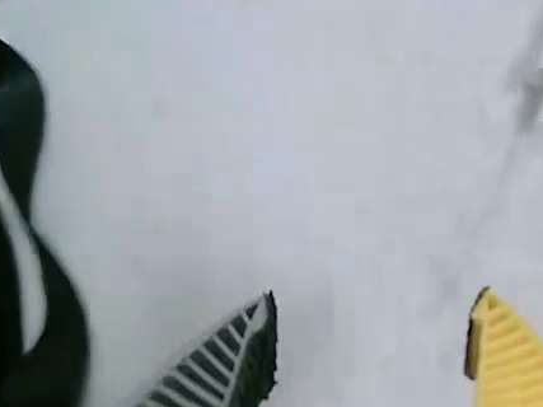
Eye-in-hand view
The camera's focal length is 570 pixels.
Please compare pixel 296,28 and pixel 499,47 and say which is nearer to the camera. pixel 499,47
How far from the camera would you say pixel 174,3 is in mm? 394
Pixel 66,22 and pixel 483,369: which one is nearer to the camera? pixel 483,369
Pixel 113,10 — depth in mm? 424
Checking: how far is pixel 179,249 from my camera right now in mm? 338
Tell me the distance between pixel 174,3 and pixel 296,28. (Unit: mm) 103
